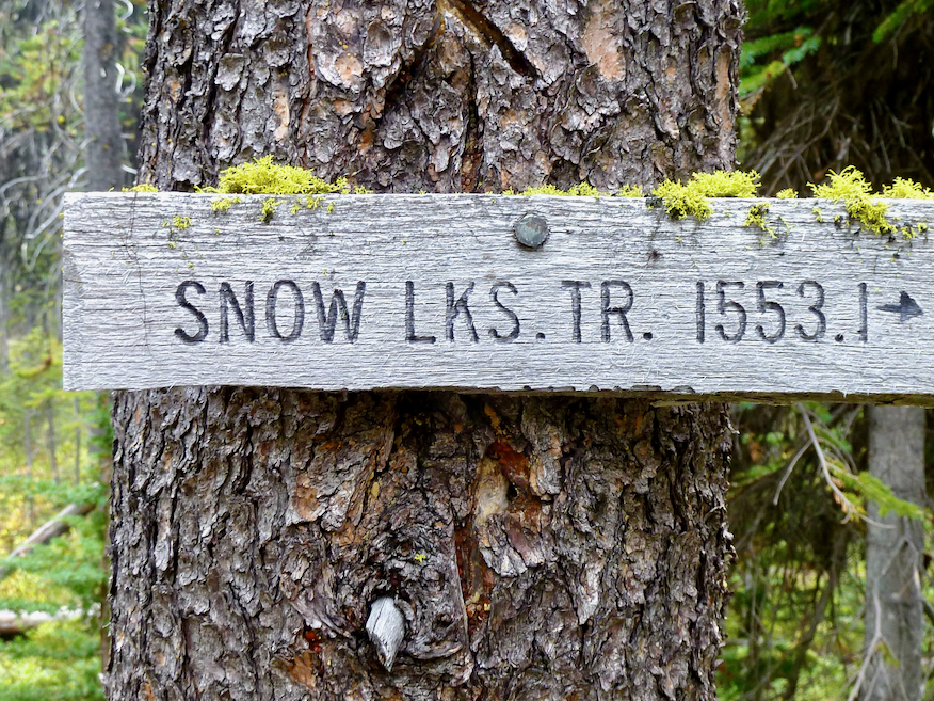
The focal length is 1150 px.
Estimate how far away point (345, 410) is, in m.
0.750
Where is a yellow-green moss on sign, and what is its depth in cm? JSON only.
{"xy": [871, 202], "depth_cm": 71.4}
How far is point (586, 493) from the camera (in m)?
0.763
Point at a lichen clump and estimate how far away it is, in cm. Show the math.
Location: (275, 187)
Edges: (205, 188), (368, 190)
Apparent size = √((368 − 205)² + (190 − 188)²) = 163 px
True size ≈ 10.4 cm
Depth = focal length × true size / apparent size = 1150 × 10.4 / 163 = 73.4 cm
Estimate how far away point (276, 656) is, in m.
0.752
